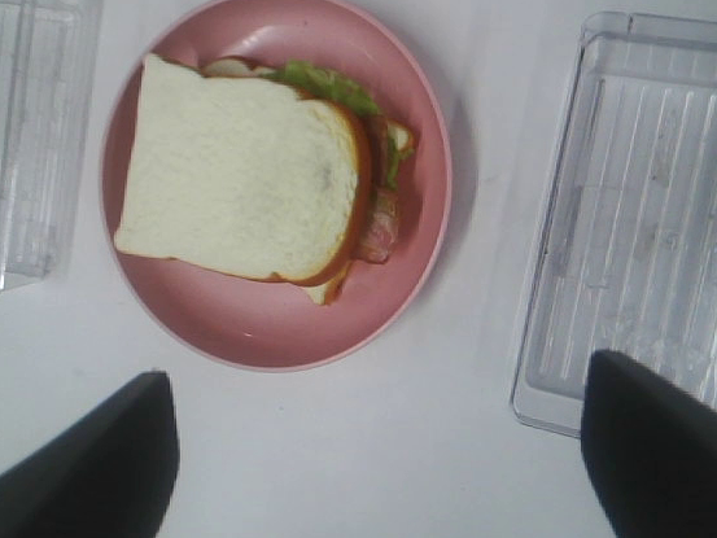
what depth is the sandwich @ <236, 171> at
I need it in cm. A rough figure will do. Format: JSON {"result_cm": 34}
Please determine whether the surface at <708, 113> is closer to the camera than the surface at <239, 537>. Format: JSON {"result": true}
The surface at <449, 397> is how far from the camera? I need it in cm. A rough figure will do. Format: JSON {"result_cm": 38}
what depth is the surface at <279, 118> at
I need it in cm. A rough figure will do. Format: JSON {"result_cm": 33}
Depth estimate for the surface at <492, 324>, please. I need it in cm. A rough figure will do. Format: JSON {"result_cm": 37}
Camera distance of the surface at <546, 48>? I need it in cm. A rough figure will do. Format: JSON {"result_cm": 35}
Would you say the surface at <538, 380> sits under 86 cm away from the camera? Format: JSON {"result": true}
